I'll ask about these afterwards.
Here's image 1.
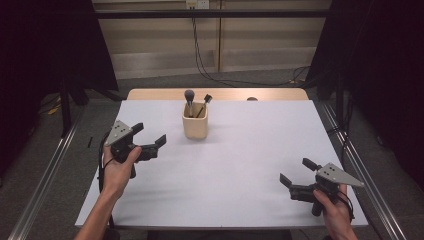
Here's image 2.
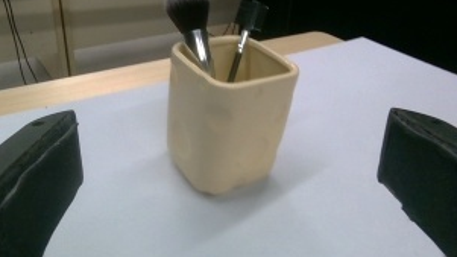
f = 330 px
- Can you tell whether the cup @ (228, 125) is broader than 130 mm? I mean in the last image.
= No
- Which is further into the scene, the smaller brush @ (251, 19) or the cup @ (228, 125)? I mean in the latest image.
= smaller brush
